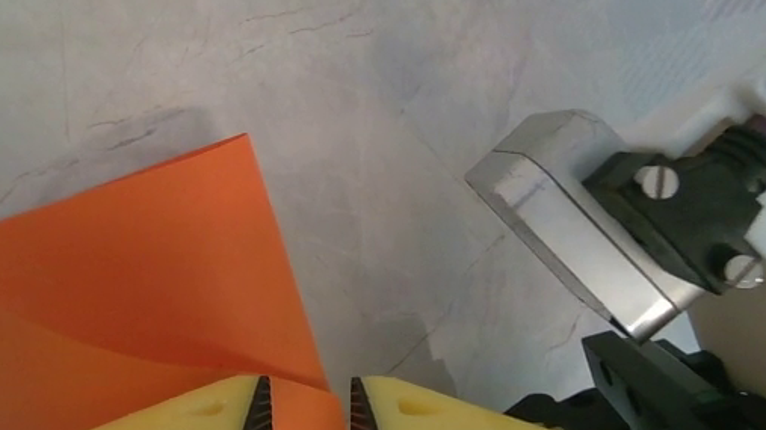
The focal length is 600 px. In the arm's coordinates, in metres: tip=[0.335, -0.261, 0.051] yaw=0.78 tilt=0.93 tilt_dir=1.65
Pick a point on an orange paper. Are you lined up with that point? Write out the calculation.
Orange paper: pixel (133, 287)
Where the gripper would land if it went straight down: (198, 385)
Gap right in the image ≈ -0.016 m
Gap up in the image ≈ 0.019 m
Image right, in the arm's axes = (cos(yaw), sin(yaw)) = (cos(0.78), sin(0.78)) = (0.711, 0.703)
Image up, in the arm's axes = (-sin(yaw), cos(yaw)) = (-0.703, 0.711)
Move = gap right × image right + gap up × image up = -0.016 × (0.711, 0.703) + 0.019 × (-0.703, 0.711) = (-0.025, 0.002) m
New position = tip + move = (0.335, -0.261) + (-0.025, 0.002) = (0.310, -0.259) m
Distance to move = √((-0.025)² + 0.002²) = 0.025 m
Lined up (within 0.02 m)? 0.025 ≥ 0.02, so no
